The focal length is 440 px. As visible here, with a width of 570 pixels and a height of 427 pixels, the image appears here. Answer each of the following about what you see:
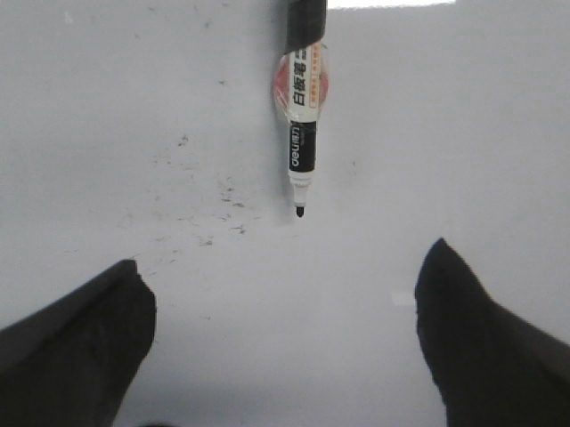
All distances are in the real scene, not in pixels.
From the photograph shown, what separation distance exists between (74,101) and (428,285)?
0.233 m

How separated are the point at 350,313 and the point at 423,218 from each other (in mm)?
88

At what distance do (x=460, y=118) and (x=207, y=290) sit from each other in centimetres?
20.2

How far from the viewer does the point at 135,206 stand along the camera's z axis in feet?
0.933

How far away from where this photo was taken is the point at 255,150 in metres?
0.273

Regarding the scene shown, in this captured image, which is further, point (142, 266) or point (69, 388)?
point (142, 266)

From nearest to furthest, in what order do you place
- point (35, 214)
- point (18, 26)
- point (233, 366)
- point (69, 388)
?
point (69, 388), point (18, 26), point (35, 214), point (233, 366)

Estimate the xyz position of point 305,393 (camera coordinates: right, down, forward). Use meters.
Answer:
(0.016, 0.157, 0.345)

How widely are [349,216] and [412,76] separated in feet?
0.315

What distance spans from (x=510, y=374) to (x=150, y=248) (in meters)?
0.256

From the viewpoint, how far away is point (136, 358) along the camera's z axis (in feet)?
0.340

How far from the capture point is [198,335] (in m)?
0.322

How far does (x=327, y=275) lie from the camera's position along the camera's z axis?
0.307 metres

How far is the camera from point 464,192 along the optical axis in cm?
28.7

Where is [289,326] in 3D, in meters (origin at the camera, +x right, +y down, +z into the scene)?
(0.002, 0.098, 0.322)

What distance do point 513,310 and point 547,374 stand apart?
0.289 metres

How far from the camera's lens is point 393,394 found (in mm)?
347

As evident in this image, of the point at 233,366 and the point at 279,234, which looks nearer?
the point at 279,234

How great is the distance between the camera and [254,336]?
0.324m

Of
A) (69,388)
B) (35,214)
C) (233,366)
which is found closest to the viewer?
(69,388)

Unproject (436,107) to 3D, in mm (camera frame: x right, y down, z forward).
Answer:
(92, -53, 266)

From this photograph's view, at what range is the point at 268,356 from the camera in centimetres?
33.0

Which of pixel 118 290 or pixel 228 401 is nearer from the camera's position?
pixel 118 290
